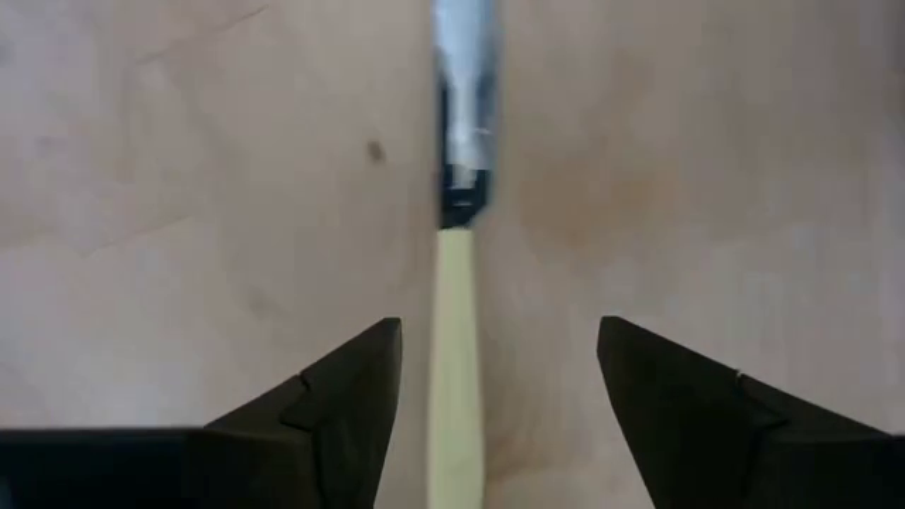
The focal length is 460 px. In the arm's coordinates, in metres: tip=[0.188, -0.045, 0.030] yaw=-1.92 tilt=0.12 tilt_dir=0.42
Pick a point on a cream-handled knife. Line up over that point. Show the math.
Cream-handled knife: pixel (456, 340)
Where the gripper would land: (497, 284)
Error right in the picture ≈ -0.013 m
Error up in the picture ≈ -0.020 m
Picture right, in the arm's axes = (cos(yaw), sin(yaw)) = (cos(-1.92), sin(-1.92)) = (-0.342, -0.940)
Picture up, in the arm's axes = (-sin(yaw), cos(yaw)) = (0.940, -0.342)
Move = error right · picture right + error up · picture up = -0.013 · (-0.342, -0.940) + (-0.020) · (0.940, -0.342) = (-0.014, 0.019) m
Target = tip + move = (0.188, -0.045) + (-0.014, 0.019) = (0.174, -0.026) m
Distance to move = √((-0.014)² + 0.019²) = 0.024 m
Lined up before moving (within 0.02 m)? 0.024 ≥ 0.02, so no
